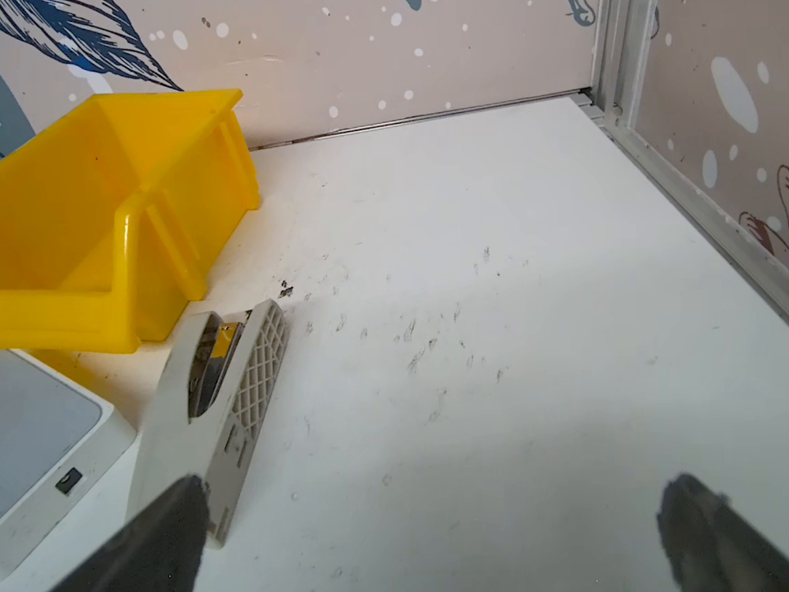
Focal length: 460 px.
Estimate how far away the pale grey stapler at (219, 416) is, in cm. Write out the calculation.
True span ≈ 5.0 cm
Endpoints: (153, 395), (261, 430)
Span in pixels = √((261 - 153)² + (430 - 395)²) = 114 px
Depth = focal length × true span / span in pixels = 460 × 5.0 / 114 = 20.2 cm
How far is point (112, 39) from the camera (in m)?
0.409
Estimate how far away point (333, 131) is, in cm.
48.4
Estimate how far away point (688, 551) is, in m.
0.085
